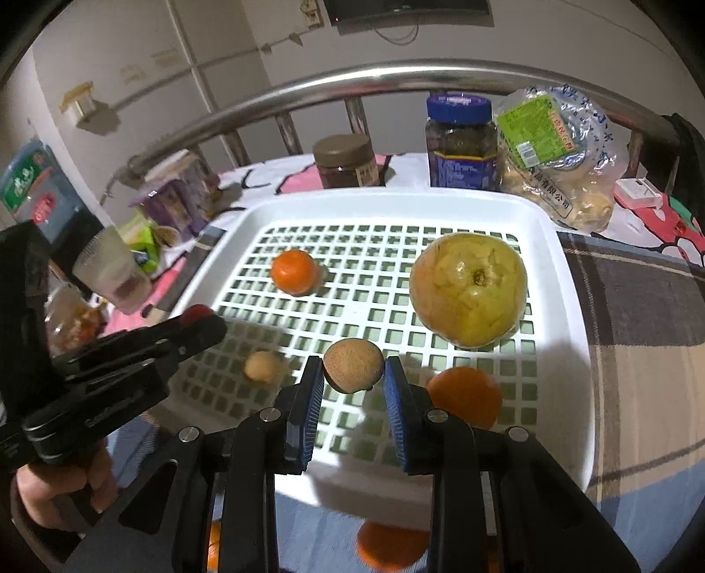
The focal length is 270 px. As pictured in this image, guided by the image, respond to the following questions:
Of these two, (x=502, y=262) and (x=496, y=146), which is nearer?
(x=502, y=262)

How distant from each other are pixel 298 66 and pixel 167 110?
0.808m

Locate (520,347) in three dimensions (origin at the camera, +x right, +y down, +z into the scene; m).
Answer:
(0.112, 0.035, 0.151)

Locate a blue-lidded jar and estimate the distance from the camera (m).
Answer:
(461,141), 0.198 m

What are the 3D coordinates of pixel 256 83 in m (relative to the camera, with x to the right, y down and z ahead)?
(-0.527, -1.186, 1.115)

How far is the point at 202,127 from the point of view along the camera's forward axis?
1.485 feet

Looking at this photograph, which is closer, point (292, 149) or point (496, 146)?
point (496, 146)

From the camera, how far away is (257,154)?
4.098 feet

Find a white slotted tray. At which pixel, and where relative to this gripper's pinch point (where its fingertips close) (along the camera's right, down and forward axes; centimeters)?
(569, 282), offset (15.2, -4.5, 1.4)

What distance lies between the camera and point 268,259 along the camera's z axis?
0.852ft

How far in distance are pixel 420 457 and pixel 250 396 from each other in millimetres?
144

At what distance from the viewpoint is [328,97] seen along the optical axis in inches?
14.57

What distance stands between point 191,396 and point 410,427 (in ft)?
0.613

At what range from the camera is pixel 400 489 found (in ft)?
0.344

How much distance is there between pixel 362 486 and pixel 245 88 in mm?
1626

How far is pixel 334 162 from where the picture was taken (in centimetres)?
27.9

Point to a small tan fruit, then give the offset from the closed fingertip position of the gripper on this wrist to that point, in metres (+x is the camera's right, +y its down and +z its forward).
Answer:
(263, 366), offset (-0.056, 0.009, 0.032)

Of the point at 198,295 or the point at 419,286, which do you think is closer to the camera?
the point at 419,286

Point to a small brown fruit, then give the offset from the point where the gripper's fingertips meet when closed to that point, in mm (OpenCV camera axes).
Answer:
(353, 364), offset (0, -7, -17)

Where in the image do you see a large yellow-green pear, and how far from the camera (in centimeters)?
(469, 289), 11.7 centimeters

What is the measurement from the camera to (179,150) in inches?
20.04

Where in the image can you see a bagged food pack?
(560,150)

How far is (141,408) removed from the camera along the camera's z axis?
0.269 feet
